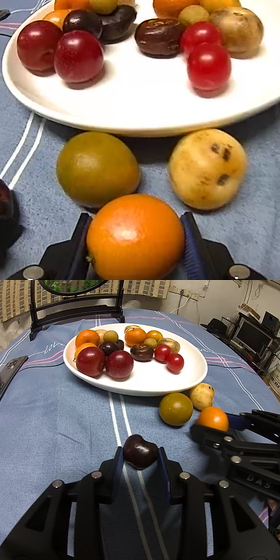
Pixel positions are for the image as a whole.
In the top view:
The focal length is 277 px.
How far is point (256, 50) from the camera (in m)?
0.203
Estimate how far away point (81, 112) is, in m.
0.181
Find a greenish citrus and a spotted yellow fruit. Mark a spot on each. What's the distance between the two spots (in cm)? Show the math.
Greenish citrus: at (97, 168), depth ≈ 12.4 cm
Spotted yellow fruit: at (208, 168), depth ≈ 11.6 cm
Difference across the image ≈ 4.8 cm
Depth difference = 12.4 - 11.6 = 0.8 cm
Distance = sqrt(difference across the image^2 + depth difference^2) = sqrt(4.8^2 + 0.8^2) = 4.9 cm
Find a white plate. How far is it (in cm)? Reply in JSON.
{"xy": [163, 123], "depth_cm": 12.9}
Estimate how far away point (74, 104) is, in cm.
18.8
